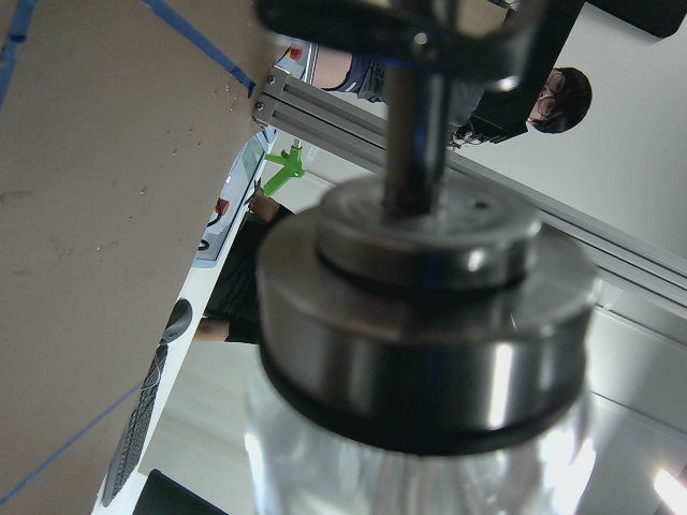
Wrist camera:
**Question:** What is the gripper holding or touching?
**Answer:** Perhaps a clear container with a metal lid

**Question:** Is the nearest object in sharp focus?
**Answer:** No, it's blurry

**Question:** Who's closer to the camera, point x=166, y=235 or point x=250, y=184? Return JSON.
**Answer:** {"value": "point x=166, y=235"}

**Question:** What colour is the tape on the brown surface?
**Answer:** The tape is blue.

